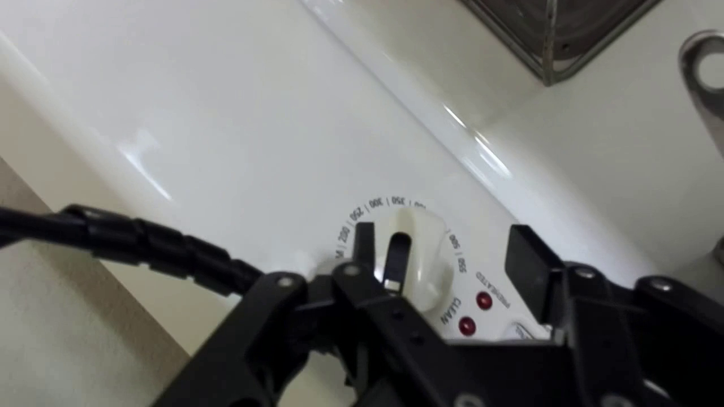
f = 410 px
Relative to the camera, point (547,282) sits at a depth of 13.1 centimetres.
The vector from point (452,73) to point (547,282) has a length of 26.6 centimetres.
Point (613,378) sits 7.4 centimetres from the camera.
In the real scene, point (554,107) and point (120,172) are separated by 30.7 centimetres, point to point.
Point (251,195) lies at a distance from point (613,378) of about 15.3 centimetres.
From where the picture was taken, point (554,107) is about 33.3 centimetres away.
